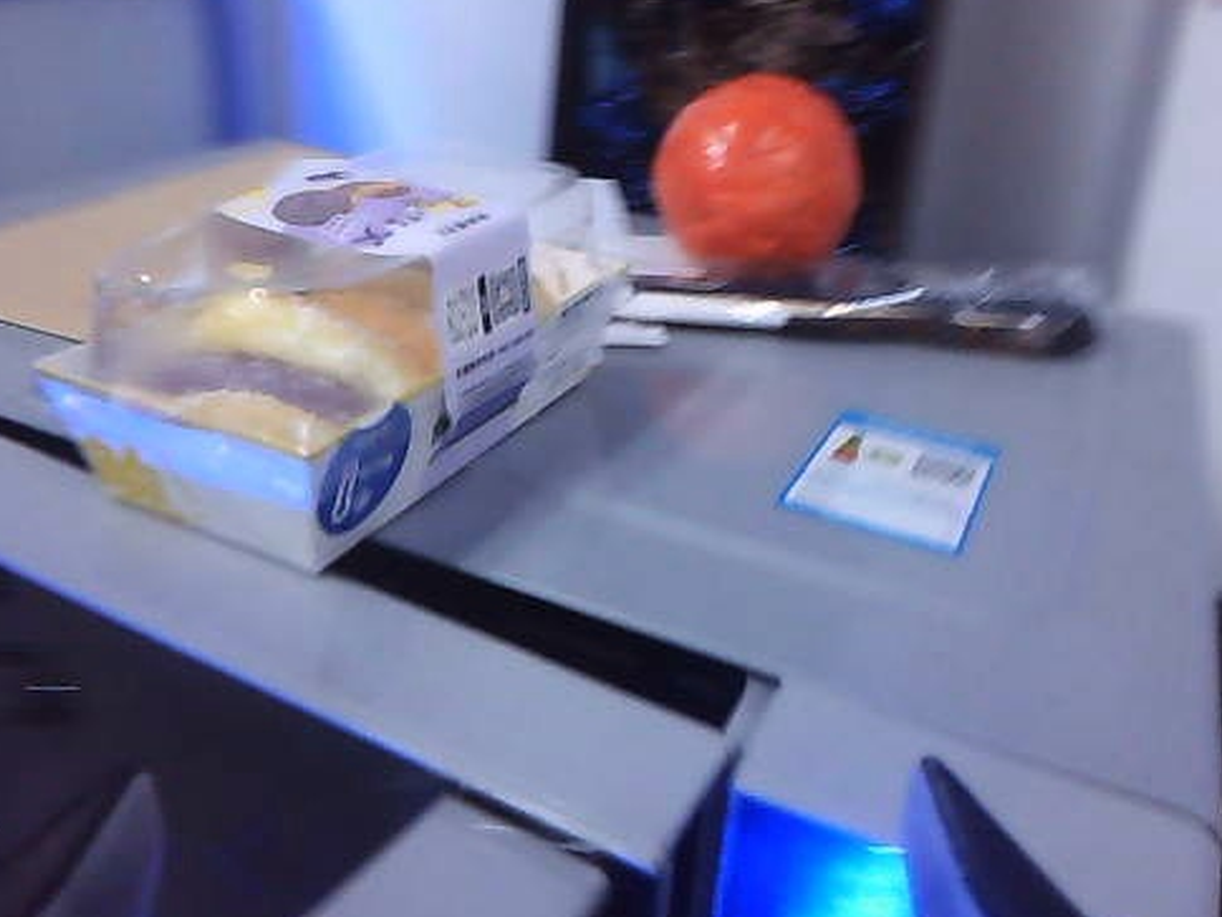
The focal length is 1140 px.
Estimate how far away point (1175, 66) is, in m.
0.532
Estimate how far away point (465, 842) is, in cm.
18.7
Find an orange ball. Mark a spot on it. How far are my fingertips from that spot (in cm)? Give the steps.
Where the fingertips would meet: at (533, 771), depth ~ 9.6 cm
Orange ball: at (758, 165), depth ~ 40.1 cm
Ahead = object depth - fingertip depth = 40.1 - 9.6 = 30.5 cm
Right of the fingertips ~ 5.0 cm
Down from the fingertips ~ -9.3 cm
Total distance = sqrt(ahead**2 + right**2 + down**2) = sqrt(30.5**2 + 5.0**2 + (-9.3)**2) = 32.3 cm
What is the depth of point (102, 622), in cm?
24.3
